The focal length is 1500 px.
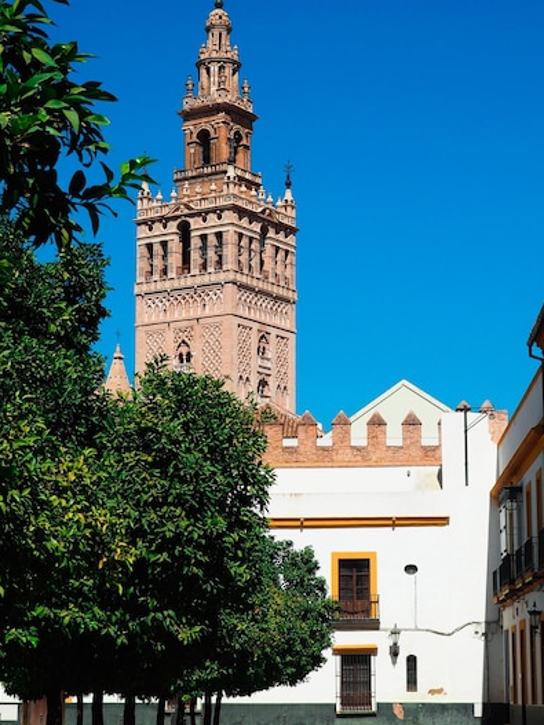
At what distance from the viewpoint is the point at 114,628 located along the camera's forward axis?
1882 cm

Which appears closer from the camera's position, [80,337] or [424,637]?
[80,337]

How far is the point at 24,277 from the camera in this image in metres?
20.3

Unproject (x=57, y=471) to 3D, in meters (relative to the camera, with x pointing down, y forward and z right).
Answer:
(1.25, 17.27, -2.48)

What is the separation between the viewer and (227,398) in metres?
22.2

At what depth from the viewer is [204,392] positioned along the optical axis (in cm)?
2204

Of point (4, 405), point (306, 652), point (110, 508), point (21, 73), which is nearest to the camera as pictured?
point (21, 73)

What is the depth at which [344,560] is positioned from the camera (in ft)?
150

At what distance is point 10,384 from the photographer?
18412mm

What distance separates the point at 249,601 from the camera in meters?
26.4

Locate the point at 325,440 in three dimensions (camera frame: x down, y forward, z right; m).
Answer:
(3.01, 57.46, 2.06)

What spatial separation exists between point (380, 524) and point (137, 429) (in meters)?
25.6

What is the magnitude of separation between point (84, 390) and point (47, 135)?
1300 centimetres

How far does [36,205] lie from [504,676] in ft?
128

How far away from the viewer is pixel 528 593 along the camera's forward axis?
35502 mm

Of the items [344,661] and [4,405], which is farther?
[344,661]

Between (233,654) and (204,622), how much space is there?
474cm

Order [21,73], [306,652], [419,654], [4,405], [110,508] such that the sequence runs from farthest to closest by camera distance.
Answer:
[419,654], [306,652], [110,508], [4,405], [21,73]

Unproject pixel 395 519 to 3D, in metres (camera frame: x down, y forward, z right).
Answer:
(4.79, 45.80, 3.79)

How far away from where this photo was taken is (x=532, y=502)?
35.4 metres

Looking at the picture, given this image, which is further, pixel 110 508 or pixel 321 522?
pixel 321 522

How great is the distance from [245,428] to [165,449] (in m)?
1.55

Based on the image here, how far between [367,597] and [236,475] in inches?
978
